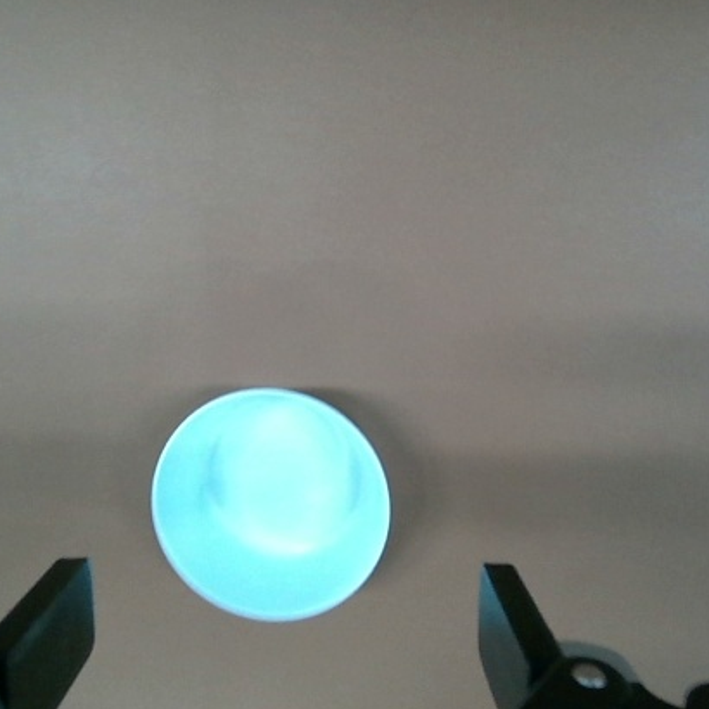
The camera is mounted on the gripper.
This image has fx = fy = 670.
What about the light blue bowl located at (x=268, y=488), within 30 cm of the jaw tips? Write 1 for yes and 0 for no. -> 1
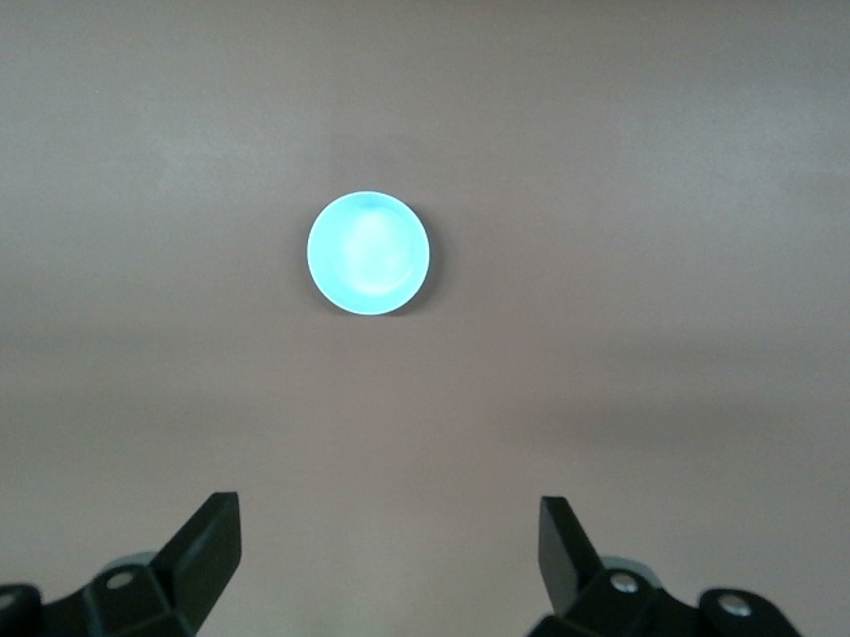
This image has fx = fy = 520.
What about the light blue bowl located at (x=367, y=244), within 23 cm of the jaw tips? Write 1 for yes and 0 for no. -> 0
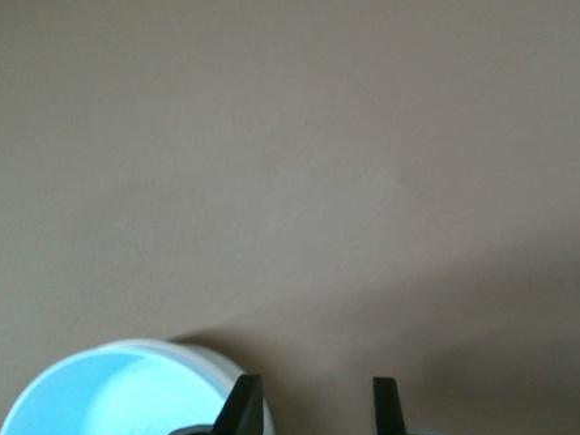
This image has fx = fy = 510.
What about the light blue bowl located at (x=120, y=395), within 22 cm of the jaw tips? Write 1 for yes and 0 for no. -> 1
